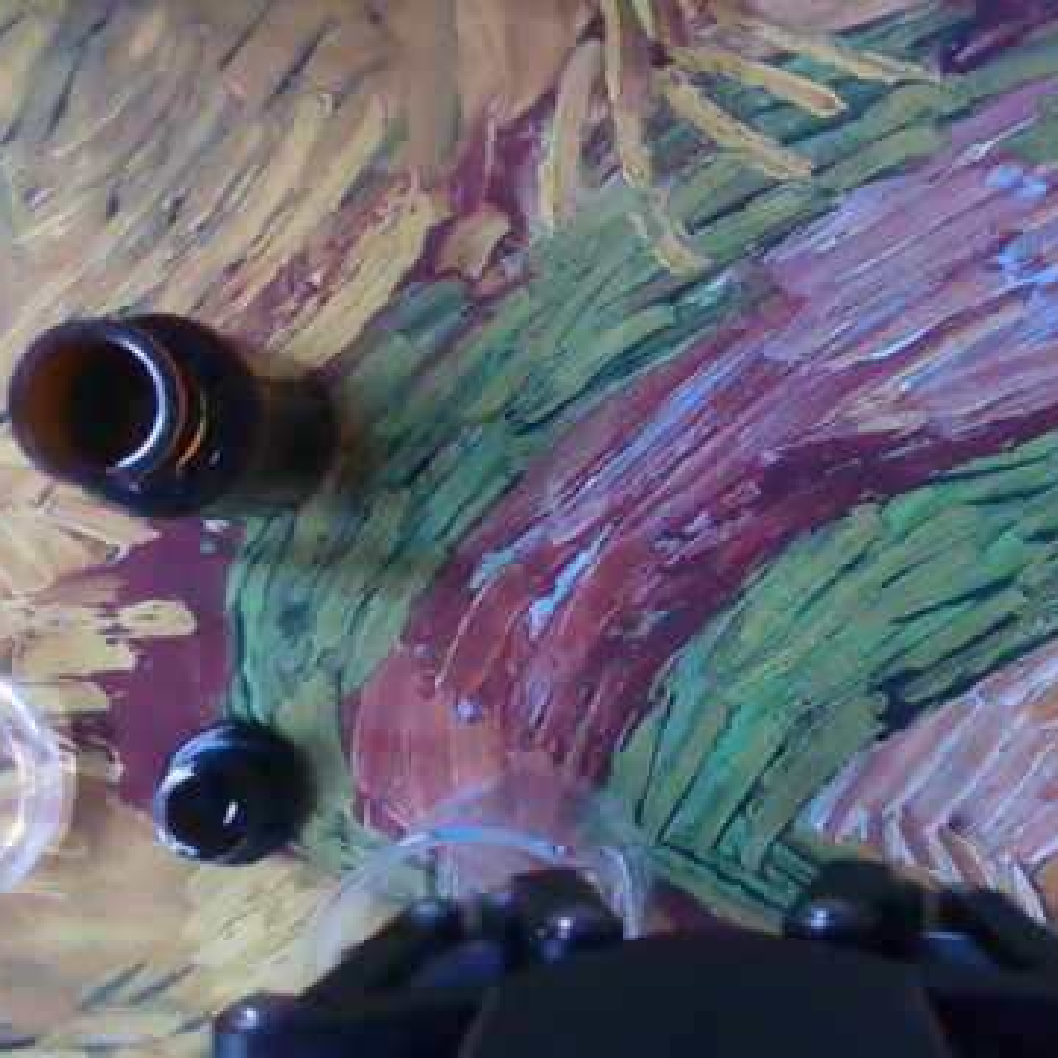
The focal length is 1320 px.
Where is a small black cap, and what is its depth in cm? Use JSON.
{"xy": [233, 794], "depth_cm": 40.9}
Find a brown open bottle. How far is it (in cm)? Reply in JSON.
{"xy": [124, 412], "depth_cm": 33.9}
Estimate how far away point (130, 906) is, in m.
0.426
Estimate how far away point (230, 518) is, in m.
0.429
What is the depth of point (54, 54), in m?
0.431
